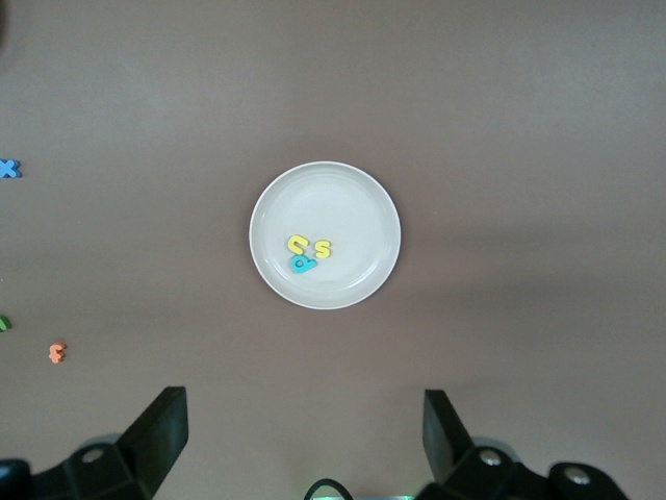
- depth of the surface at (x=78, y=163) (meters): 0.53
- depth reading for the surface at (x=471, y=110) (meters): 0.51
- the beige plate z-depth (meters): 0.53
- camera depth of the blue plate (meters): Not visible.
